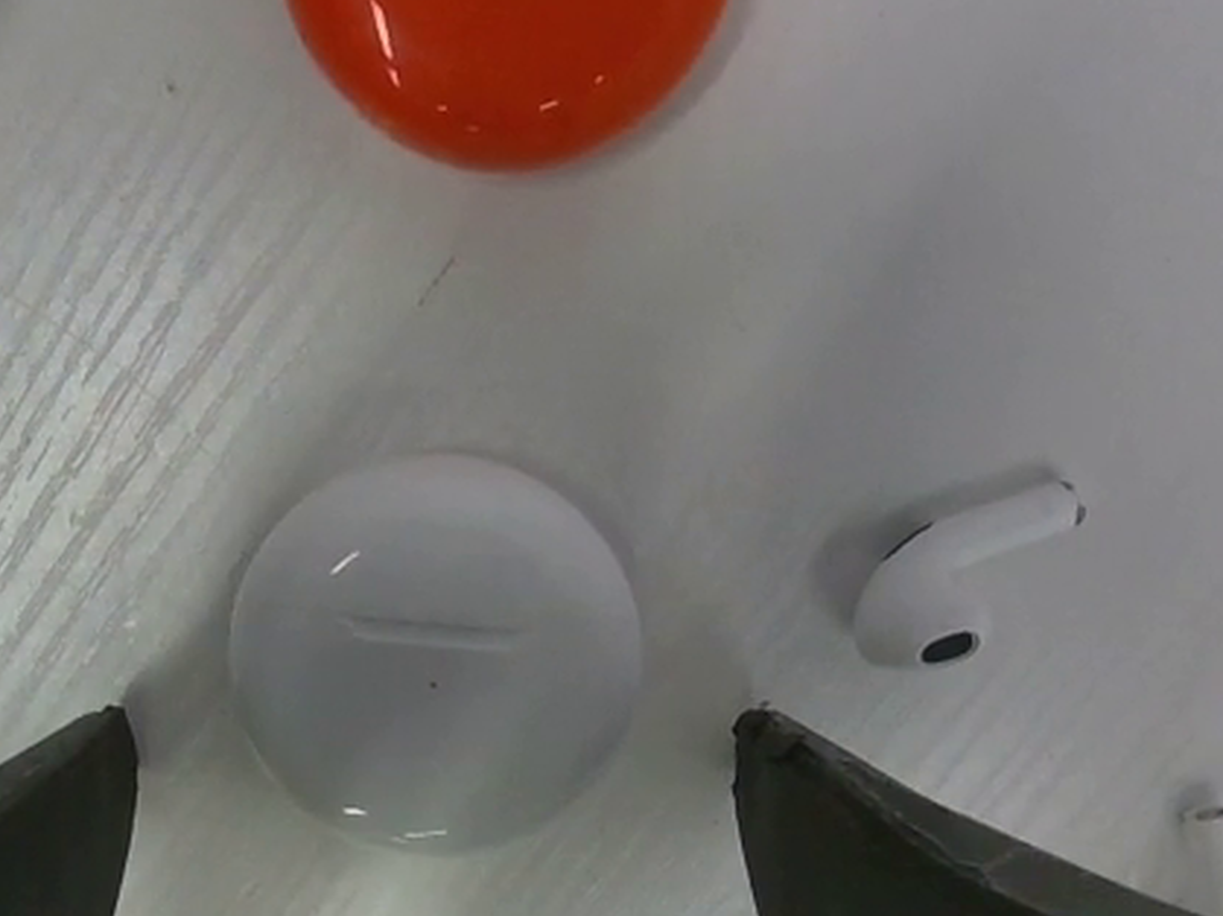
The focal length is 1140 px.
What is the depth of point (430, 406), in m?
0.141
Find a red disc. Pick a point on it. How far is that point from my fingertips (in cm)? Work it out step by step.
Where the fingertips would meet: pixel (432, 733), depth ≈ 14.9 cm
Red disc: pixel (500, 33), depth ≈ 11.6 cm
Forward = object depth - fingertip depth = 11.6 - 14.9 = -3.3 cm
Right of the fingertips ≈ 0.7 cm
Down from the fingertips ≈ -7.5 cm
Total distance = sqrt(forward^2 + right^2 + down^2) = sqrt((-3.3)^2 + 0.7^2 + (-7.5)^2) = 8.2 cm
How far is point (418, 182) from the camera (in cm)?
13.5
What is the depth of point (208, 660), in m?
0.148
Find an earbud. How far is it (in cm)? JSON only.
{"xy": [917, 616], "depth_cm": 13.4}
